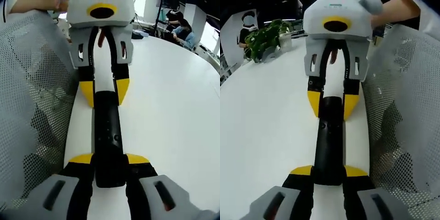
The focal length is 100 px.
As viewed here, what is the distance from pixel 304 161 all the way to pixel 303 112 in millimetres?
92

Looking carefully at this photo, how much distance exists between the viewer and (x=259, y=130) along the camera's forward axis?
0.157 meters

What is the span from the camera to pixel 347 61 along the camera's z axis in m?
0.126

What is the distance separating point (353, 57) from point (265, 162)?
0.213m

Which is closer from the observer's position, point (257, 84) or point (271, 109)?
point (271, 109)

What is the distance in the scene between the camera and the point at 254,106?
7.98 inches

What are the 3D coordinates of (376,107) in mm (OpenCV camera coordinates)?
(96, -7, 188)

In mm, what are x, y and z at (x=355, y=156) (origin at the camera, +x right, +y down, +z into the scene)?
(39, 67, 128)

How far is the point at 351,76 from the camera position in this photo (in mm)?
129

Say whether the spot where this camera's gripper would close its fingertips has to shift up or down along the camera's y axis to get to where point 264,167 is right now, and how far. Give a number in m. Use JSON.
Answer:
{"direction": "down", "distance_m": 0.032}

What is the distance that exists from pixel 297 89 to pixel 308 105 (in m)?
0.069

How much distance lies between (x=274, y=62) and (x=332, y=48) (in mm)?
436

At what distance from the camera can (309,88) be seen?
142mm

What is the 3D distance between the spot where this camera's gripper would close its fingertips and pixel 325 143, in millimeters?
18

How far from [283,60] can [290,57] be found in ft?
0.144

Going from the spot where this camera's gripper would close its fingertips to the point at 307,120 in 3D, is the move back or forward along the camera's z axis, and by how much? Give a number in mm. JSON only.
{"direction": "forward", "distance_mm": 52}

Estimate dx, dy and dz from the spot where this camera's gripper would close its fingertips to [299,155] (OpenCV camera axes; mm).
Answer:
(-42, 7, 11)

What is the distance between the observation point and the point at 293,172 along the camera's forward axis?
0.074 meters

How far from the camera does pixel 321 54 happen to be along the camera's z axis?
122 mm

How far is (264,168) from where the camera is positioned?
11.1cm

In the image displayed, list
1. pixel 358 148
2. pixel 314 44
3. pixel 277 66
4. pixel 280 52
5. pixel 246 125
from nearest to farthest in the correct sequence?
pixel 314 44 → pixel 358 148 → pixel 246 125 → pixel 277 66 → pixel 280 52

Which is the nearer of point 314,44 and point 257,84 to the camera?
point 314,44

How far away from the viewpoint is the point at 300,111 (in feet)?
0.612

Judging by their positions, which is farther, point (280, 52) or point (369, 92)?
point (280, 52)

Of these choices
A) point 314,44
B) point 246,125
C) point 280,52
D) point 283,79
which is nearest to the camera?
point 314,44

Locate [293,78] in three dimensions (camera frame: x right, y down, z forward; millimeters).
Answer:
(-112, -99, 271)

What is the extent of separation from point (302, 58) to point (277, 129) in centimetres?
34.7
